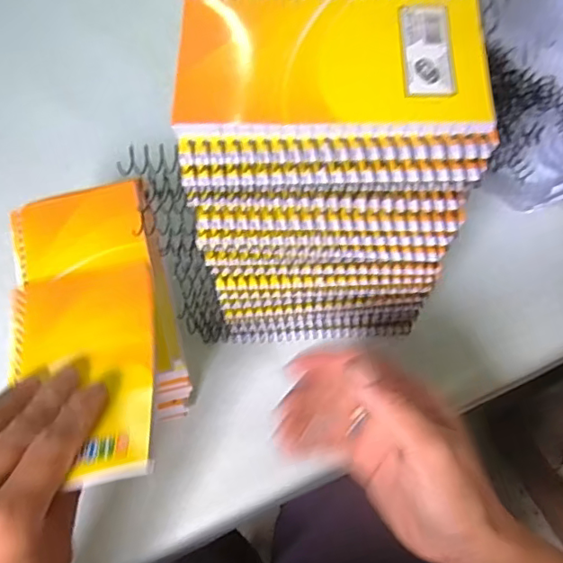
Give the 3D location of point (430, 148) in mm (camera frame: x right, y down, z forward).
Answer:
(60, -52, 238)

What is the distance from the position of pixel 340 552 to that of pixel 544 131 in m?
0.386

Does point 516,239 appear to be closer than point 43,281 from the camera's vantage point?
No

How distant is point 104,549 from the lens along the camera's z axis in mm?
327

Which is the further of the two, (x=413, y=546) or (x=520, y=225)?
(x=520, y=225)

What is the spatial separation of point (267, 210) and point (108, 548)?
0.236 meters

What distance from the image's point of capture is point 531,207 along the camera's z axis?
42.8 cm

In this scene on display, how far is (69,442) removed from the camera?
23.7 centimetres

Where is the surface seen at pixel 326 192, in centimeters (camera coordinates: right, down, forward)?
(2.0, -3.9, 26.3)

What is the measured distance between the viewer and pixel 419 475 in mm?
245

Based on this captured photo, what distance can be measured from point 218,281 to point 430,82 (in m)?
0.151

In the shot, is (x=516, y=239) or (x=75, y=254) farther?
(x=516, y=239)

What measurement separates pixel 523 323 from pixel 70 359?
32.0 centimetres

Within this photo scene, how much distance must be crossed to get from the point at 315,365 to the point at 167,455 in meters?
0.144

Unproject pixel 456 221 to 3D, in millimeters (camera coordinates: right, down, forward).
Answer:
(83, -26, 275)

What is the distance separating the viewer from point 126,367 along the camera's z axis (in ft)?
0.930

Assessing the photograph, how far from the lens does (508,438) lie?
3.425ft

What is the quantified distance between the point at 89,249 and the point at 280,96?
0.169m

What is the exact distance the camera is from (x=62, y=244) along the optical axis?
1.135 ft

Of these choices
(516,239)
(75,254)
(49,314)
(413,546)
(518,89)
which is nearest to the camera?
(413,546)

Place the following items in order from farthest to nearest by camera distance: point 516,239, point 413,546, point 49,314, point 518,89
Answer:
point 518,89 > point 516,239 > point 49,314 > point 413,546

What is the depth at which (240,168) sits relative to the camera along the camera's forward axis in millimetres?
249

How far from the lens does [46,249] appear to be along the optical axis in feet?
1.120
